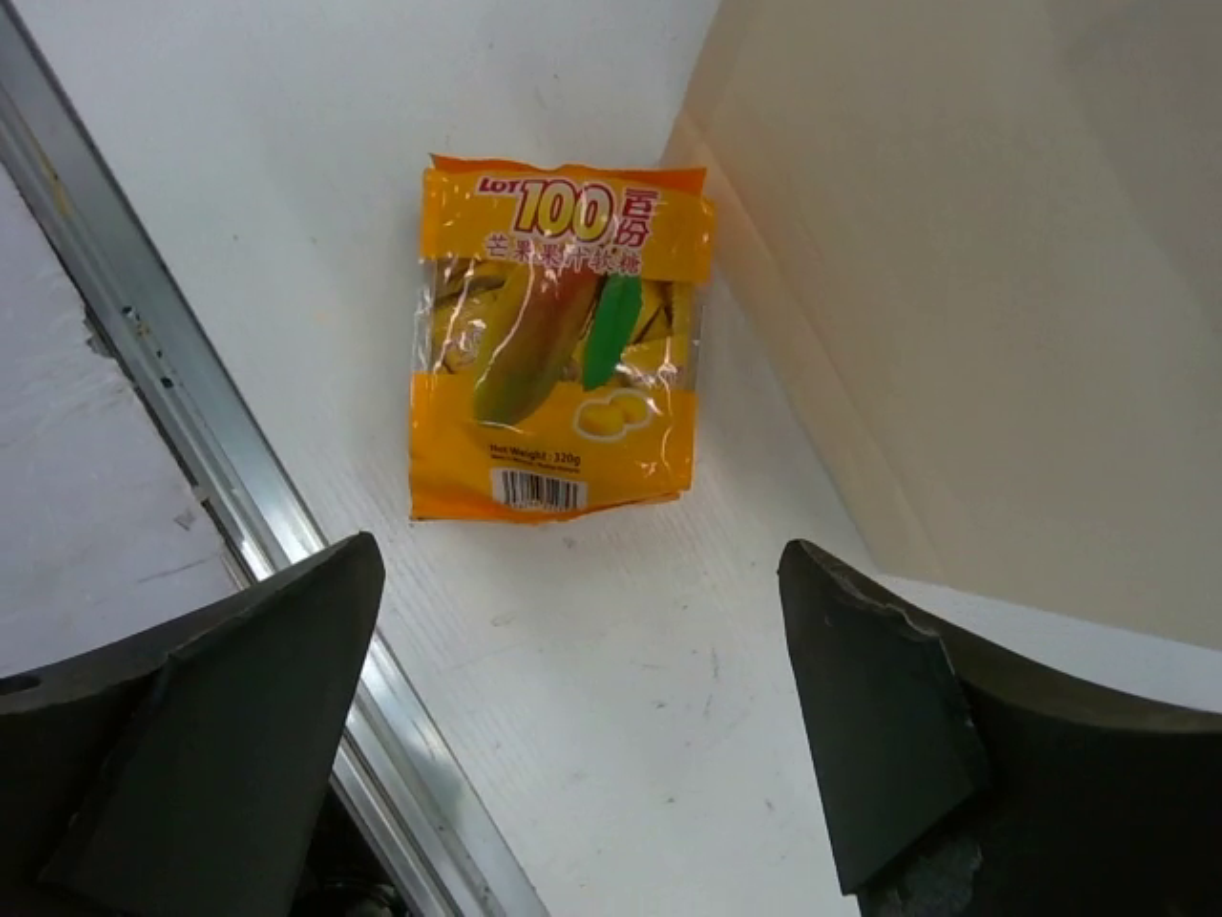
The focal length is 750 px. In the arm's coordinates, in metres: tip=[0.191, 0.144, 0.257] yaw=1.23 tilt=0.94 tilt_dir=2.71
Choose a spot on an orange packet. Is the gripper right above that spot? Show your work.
Orange packet: at (556, 344)
Where the gripper would land: (545, 524)
Gap right in the image ≈ 0.004 m
Gap up in the image ≈ 0.080 m
Image right, in the arm's axes = (cos(yaw), sin(yaw)) = (cos(1.23), sin(1.23)) = (0.334, 0.942)
Image up, in the arm's axes = (-sin(yaw), cos(yaw)) = (-0.942, 0.334)
Move = gap right × image right + gap up × image up = 0.004 × (0.334, 0.942) + 0.080 × (-0.942, 0.334) = (-0.074, 0.030) m
Target = tip + move = (0.191, 0.144) + (-0.074, 0.030) = (0.117, 0.174) m
Distance to move = √((-0.074)² + 0.030²) = 0.080 m
Lined up (within 0.02 m)? 0.080 ≥ 0.02, so no
